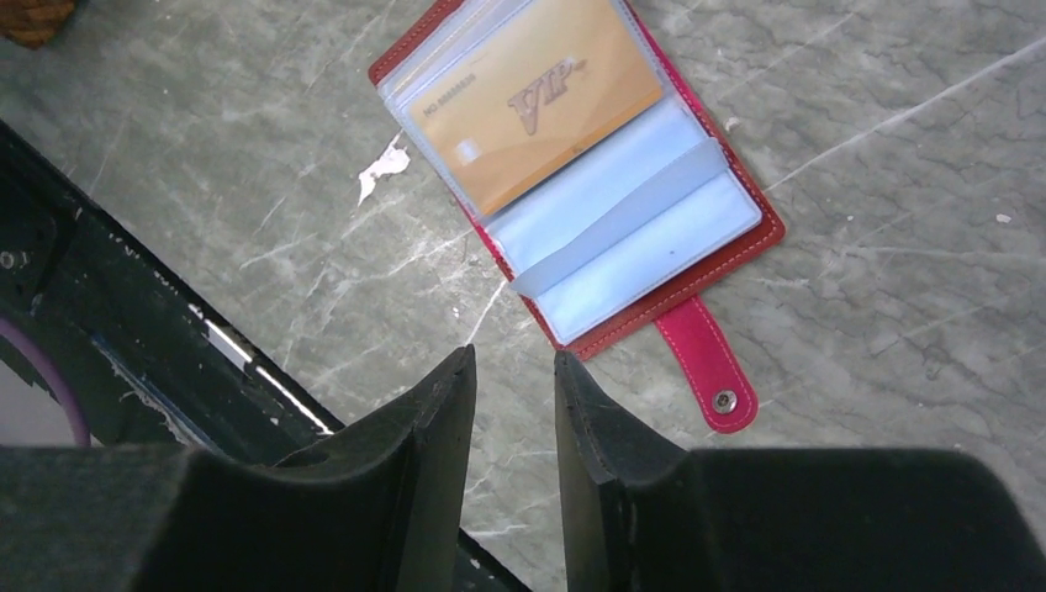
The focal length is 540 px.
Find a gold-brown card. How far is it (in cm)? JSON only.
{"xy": [554, 83], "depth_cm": 20.2}
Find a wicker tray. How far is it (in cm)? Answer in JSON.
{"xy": [27, 33], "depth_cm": 27.9}
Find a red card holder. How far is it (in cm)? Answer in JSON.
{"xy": [670, 307], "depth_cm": 22.0}
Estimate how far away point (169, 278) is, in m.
0.295
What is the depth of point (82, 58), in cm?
28.7
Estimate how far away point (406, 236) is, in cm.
25.1
